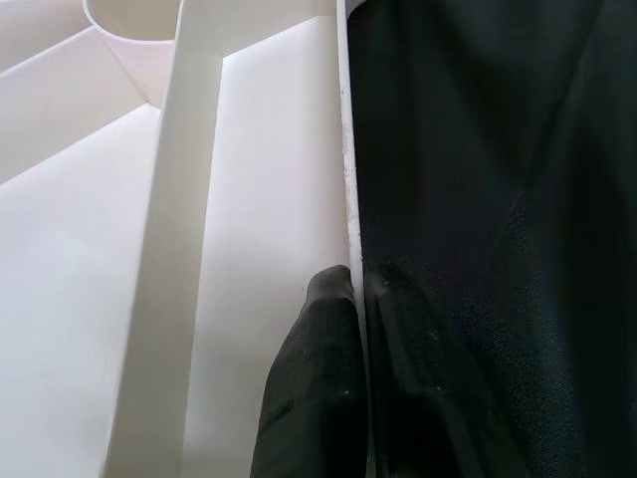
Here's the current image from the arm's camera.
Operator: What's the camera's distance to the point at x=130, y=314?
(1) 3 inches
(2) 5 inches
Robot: (1)
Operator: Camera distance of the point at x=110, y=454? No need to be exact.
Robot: 2 inches
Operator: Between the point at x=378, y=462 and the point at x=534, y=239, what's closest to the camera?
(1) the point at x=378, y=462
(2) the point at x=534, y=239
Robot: (1)
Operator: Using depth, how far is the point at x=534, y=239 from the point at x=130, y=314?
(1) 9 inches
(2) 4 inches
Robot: (2)
